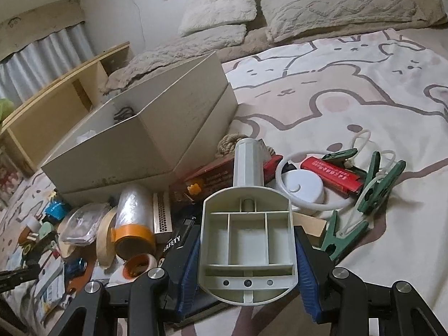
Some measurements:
> Tell me the distance from the viewpoint to the white round charger.
(A) 1.8in (B) 3.7in (C) 16.0in (D) 7.7in
(D)
> Which one's further back, the round handle or the red lighter?
(A) the red lighter (B) the round handle
(A)
> Is the round handle's width under 0.93in?
(A) Yes (B) No
(B)
